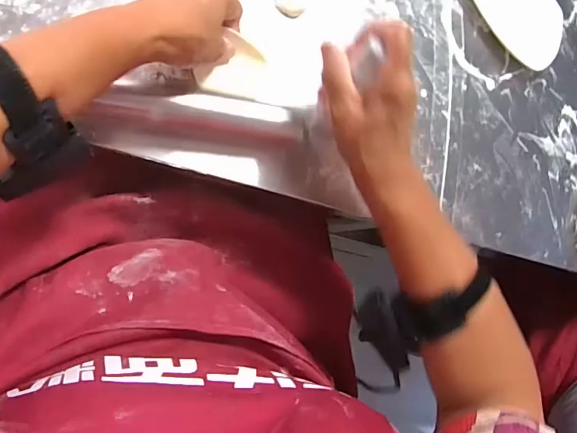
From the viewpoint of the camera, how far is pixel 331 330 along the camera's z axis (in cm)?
45.3

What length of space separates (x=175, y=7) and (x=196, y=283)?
0.687 ft

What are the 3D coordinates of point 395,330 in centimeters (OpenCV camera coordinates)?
(9.2, 9.3, 38.1)

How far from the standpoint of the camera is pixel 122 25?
0.25 meters

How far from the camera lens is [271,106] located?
39.4cm

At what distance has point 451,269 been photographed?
0.35 m

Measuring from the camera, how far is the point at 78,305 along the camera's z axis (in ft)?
1.10

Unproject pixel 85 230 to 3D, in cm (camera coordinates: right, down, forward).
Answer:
(-17.8, 1.4, 39.3)

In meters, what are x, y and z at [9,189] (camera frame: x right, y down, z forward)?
(-0.177, -0.015, 0.266)

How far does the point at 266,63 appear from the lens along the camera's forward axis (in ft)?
1.30

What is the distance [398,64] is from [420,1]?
0.23 metres

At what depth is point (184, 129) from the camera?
34.3 centimetres

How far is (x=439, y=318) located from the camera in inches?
13.86

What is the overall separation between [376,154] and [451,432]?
22.0 cm

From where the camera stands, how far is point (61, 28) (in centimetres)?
22.2
